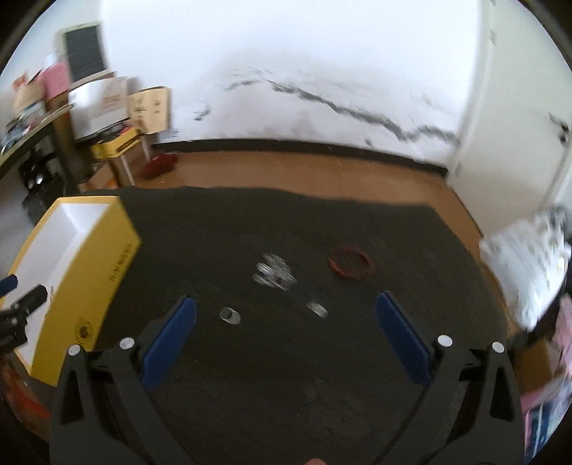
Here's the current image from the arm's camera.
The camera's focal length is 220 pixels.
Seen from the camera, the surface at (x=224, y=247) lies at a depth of 0.353 metres.
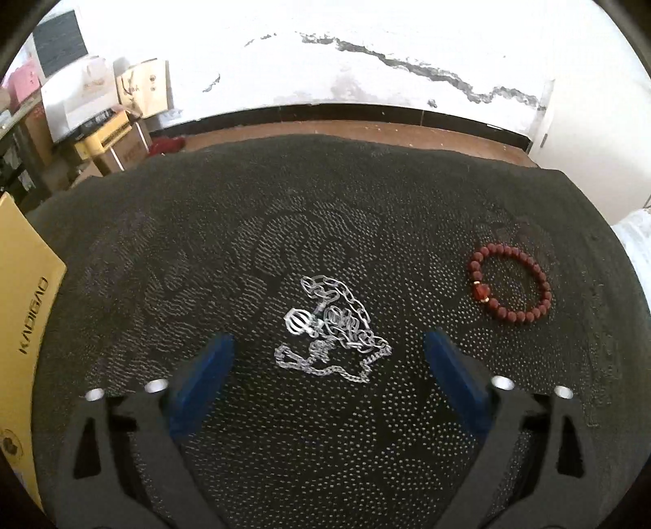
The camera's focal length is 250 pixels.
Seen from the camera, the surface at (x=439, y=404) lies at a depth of 0.098 metres.
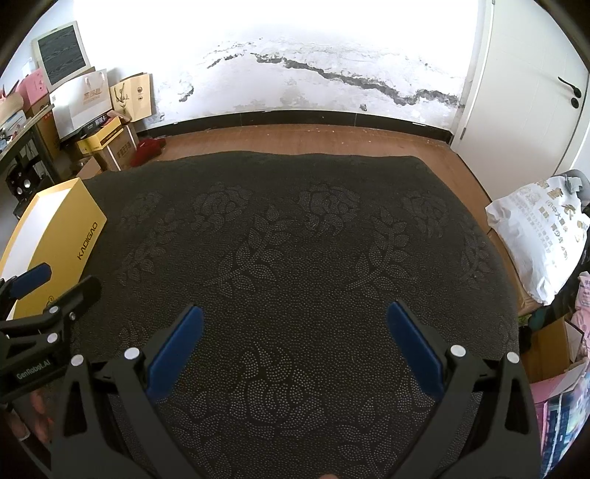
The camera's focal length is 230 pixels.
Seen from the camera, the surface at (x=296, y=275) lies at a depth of 0.260 metres.
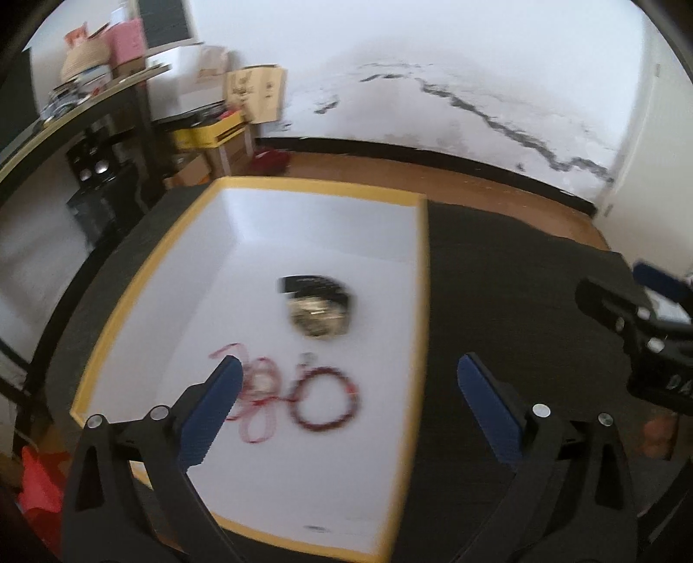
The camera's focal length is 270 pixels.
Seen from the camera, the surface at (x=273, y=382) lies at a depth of 0.242 metres.
